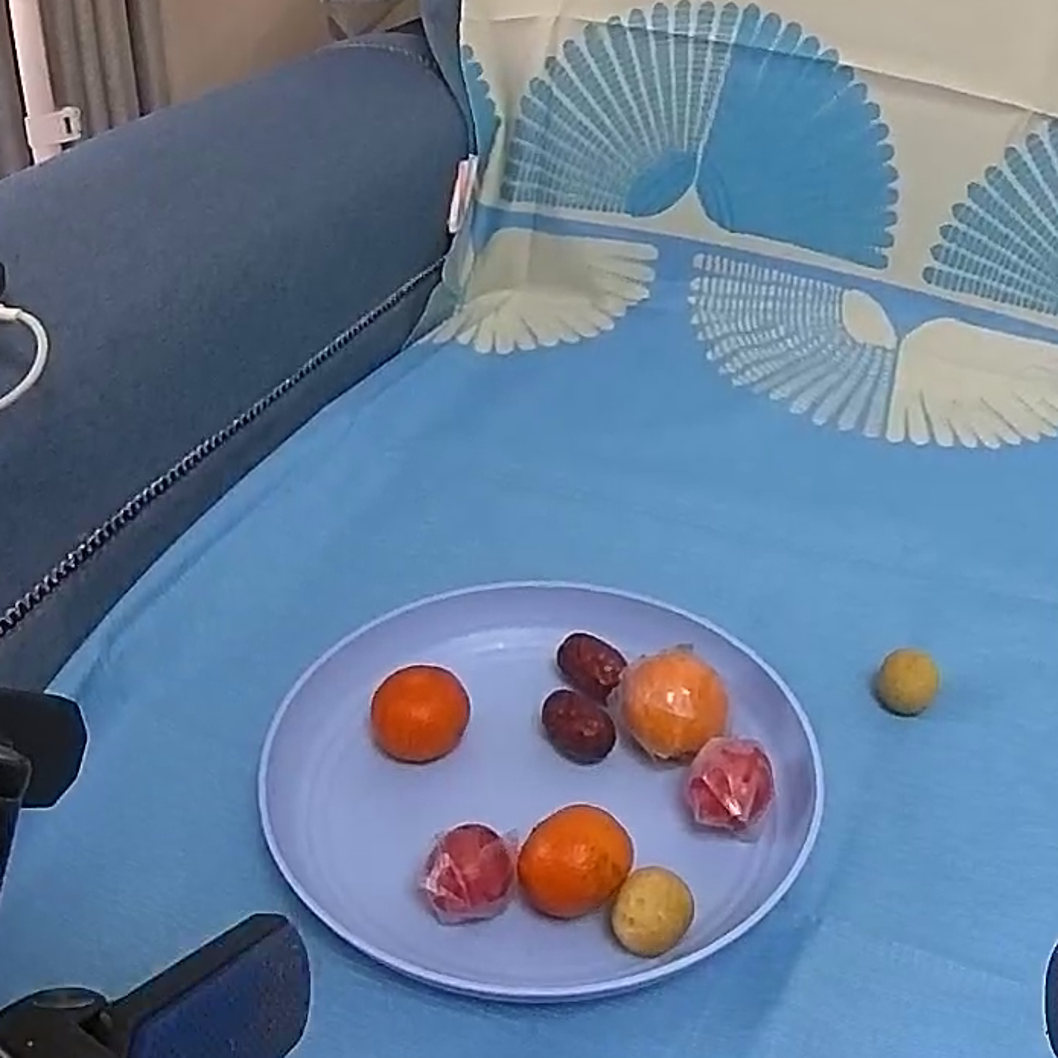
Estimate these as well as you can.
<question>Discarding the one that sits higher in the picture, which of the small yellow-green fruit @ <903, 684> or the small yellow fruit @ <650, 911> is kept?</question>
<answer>the small yellow fruit</answer>
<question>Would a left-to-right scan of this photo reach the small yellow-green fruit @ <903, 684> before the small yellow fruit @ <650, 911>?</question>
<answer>no</answer>
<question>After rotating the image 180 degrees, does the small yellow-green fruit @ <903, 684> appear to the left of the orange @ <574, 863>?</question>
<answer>yes</answer>
